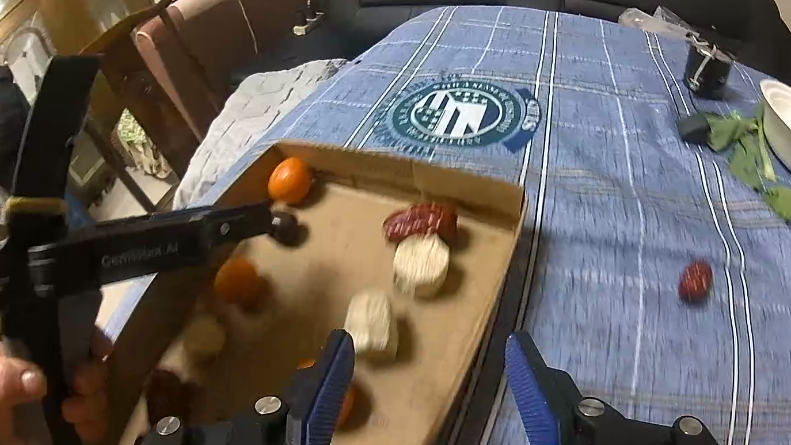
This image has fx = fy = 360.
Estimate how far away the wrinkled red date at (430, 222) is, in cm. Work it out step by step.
Real size ≈ 4.3 cm
Edges: (384, 222), (456, 223)
Apparent size = √((456 − 384)² + (223 − 222)²) = 72 px
Depth = focal length × real size / apparent size = 360 × 4.3 / 72 = 21.5 cm
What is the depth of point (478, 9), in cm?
44.3
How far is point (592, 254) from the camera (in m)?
0.20
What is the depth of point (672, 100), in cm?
27.8
